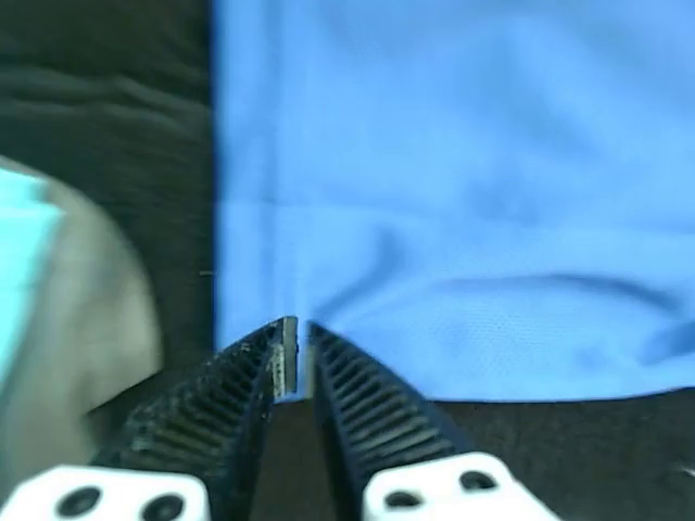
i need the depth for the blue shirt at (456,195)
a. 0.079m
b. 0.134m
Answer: b
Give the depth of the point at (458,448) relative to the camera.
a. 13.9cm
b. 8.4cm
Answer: b
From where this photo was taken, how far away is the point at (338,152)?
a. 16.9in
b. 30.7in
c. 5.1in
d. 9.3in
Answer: c
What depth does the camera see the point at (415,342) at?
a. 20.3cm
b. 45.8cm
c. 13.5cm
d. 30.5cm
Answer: c
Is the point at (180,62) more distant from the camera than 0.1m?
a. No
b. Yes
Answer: b
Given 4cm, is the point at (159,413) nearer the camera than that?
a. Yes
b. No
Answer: b
